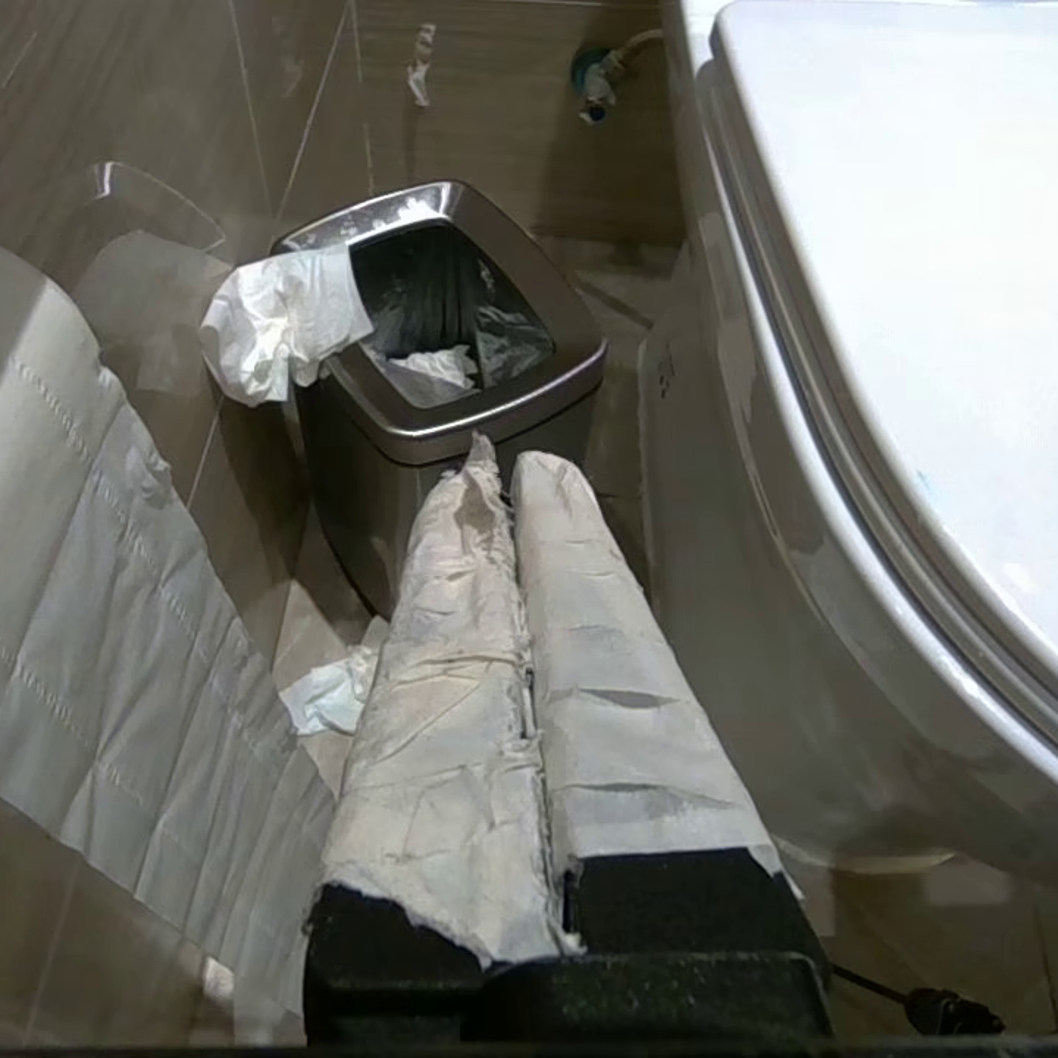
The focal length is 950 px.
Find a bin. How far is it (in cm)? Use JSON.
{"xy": [443, 428], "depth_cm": 56.3}
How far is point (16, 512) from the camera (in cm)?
18.5
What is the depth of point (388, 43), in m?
0.920
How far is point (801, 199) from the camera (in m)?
0.442
